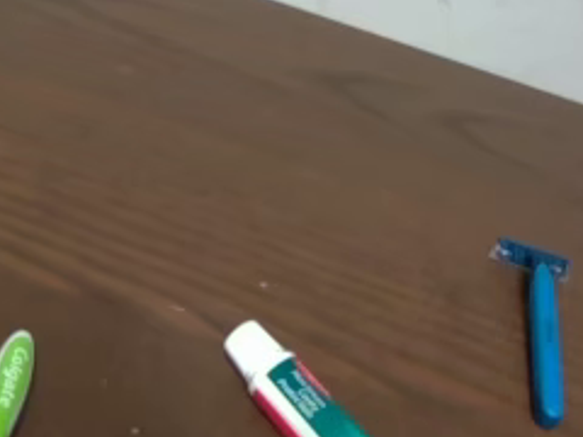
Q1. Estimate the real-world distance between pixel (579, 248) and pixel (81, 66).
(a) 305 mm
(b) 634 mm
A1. (a) 305 mm

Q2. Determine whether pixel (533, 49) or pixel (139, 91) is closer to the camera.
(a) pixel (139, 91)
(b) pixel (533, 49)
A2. (a) pixel (139, 91)

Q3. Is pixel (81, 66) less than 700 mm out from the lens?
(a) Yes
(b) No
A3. (a) Yes

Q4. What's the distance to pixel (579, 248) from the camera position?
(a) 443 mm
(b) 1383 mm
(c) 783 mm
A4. (a) 443 mm

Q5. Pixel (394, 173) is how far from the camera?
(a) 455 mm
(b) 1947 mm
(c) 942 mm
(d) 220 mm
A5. (a) 455 mm

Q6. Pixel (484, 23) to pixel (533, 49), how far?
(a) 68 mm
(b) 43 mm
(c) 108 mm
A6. (b) 43 mm

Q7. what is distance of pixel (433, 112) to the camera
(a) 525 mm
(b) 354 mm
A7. (a) 525 mm

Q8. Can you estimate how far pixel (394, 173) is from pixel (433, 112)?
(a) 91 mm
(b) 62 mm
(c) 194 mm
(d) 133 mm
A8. (a) 91 mm

